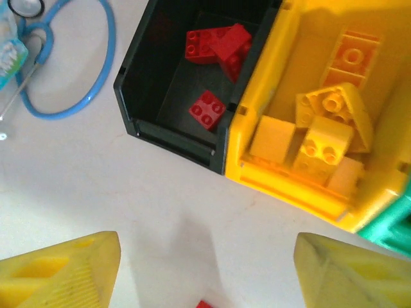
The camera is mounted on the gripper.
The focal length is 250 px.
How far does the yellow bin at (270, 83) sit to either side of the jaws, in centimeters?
Right by 5.3 cm
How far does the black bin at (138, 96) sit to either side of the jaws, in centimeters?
Left by 7.1 cm
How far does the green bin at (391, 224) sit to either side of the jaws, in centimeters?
Right by 13.5 cm
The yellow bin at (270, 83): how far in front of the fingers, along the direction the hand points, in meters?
0.148 m
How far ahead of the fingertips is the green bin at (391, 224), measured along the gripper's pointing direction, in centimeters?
7.2 cm
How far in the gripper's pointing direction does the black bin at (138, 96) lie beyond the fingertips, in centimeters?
18.9 cm
